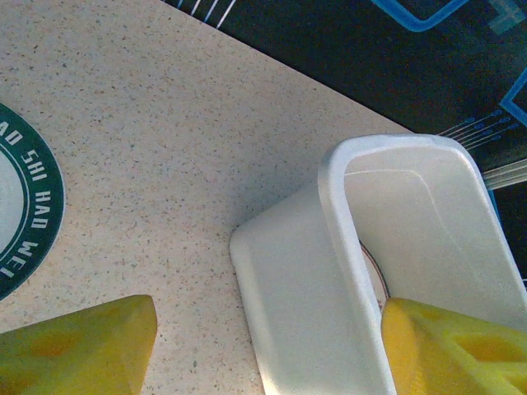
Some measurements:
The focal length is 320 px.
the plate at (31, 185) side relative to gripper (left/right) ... left
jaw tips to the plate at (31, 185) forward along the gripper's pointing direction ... 0.157 m
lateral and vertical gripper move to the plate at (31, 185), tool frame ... left by 0.188 m, then down by 0.033 m
